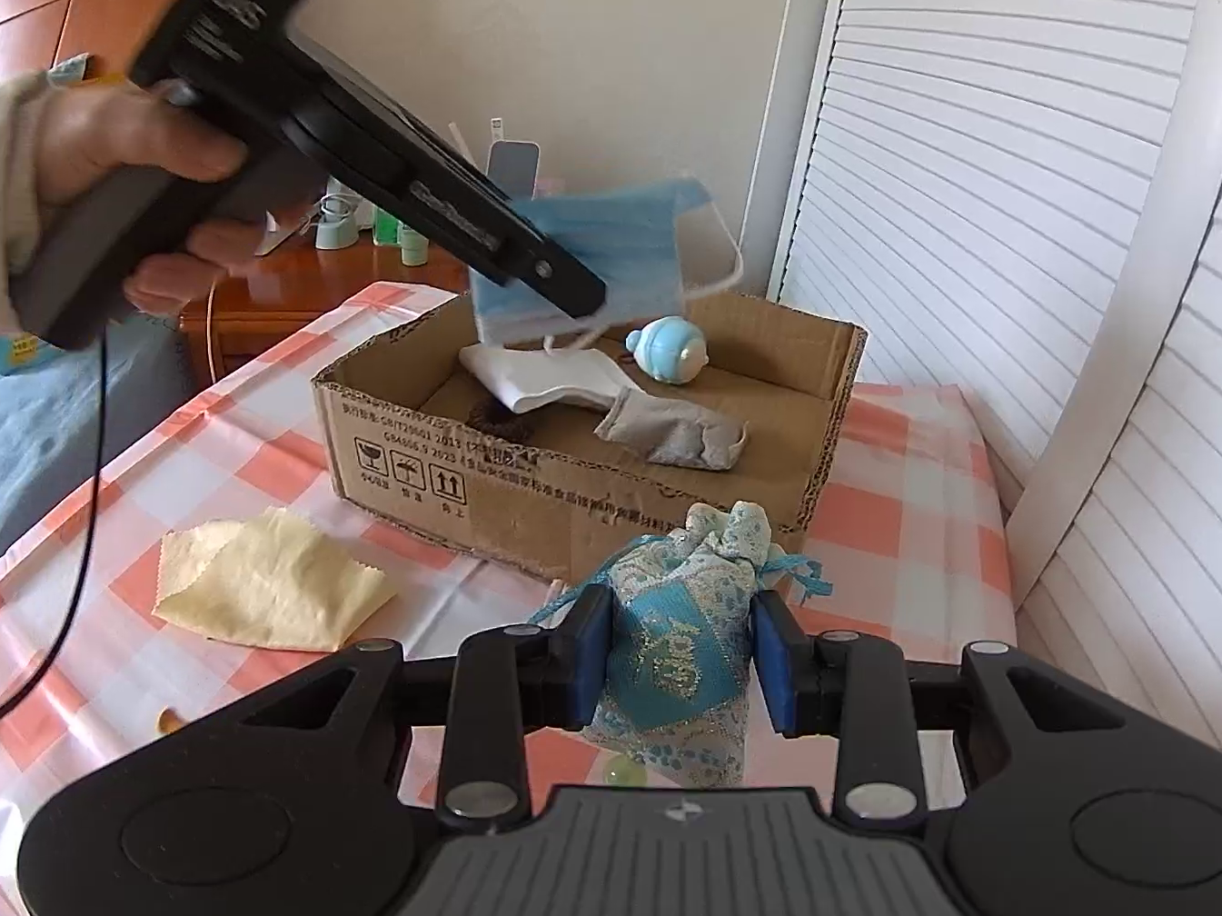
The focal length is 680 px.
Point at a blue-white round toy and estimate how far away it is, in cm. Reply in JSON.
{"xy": [670, 352], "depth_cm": 43.7}
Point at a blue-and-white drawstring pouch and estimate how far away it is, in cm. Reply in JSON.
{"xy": [679, 642], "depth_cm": 13.3}
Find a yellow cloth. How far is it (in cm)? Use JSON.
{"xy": [270, 588], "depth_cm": 26.6}
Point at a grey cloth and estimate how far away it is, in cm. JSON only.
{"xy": [679, 433], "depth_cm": 37.2}
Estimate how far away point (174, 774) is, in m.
0.051
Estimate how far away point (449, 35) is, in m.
0.820
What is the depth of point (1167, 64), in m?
0.287
